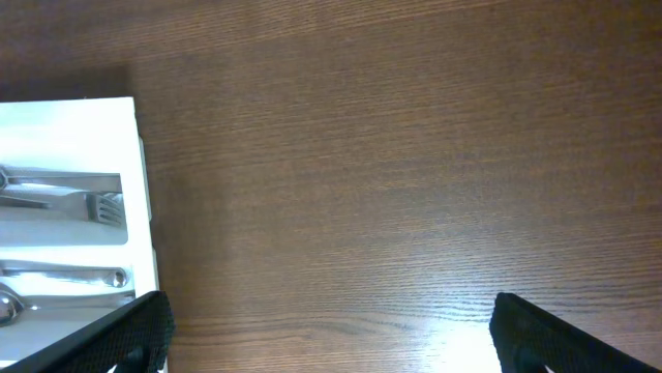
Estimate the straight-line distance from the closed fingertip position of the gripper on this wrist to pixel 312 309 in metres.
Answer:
0.24

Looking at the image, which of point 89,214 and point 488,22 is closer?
point 488,22

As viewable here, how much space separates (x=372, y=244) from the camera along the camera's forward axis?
30.6 cm

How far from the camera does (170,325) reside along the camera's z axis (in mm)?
97

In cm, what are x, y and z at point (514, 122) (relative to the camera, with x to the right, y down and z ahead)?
(16.0, -5.3, 28.6)

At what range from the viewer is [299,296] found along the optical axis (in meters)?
0.32

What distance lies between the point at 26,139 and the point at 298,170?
0.25 meters

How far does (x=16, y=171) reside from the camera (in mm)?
311

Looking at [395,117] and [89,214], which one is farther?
[89,214]

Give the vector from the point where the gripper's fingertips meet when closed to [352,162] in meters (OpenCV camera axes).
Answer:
(0.022, -0.055, 0.203)

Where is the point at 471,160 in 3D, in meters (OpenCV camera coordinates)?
(0.125, -0.022, 0.292)

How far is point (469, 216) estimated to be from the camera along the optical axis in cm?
29.8

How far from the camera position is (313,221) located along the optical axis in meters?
0.31

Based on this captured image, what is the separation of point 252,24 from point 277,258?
20.9cm

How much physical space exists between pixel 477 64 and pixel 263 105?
0.19 m

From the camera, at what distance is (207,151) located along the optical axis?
11.98 inches

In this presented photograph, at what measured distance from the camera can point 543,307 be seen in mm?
304

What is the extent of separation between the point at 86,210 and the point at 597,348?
37.4cm

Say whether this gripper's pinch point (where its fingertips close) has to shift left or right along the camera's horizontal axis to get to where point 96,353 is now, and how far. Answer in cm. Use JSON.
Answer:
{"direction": "left", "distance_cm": 4.6}

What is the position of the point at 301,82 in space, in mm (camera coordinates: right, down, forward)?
(-23, -89, 292)

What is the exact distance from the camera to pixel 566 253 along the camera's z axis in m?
0.30

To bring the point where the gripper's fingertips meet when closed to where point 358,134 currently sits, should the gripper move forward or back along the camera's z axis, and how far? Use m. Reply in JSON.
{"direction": "forward", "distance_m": 0.200}

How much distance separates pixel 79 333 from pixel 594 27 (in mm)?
374

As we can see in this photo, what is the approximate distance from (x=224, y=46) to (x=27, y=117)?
161 millimetres
